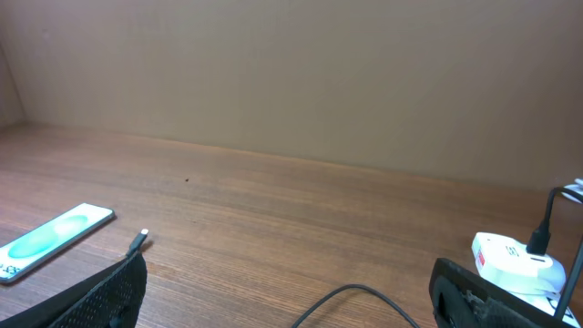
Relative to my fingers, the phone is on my left.
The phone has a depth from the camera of 36.1 centimeters.
